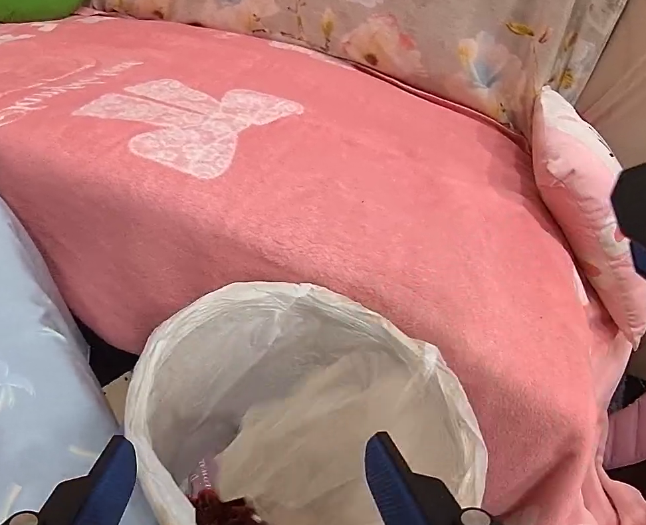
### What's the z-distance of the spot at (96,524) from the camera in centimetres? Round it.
7

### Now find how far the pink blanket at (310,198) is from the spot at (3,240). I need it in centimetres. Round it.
29

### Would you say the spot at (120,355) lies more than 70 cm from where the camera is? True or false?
False.

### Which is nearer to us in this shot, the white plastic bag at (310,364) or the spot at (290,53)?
white plastic bag at (310,364)

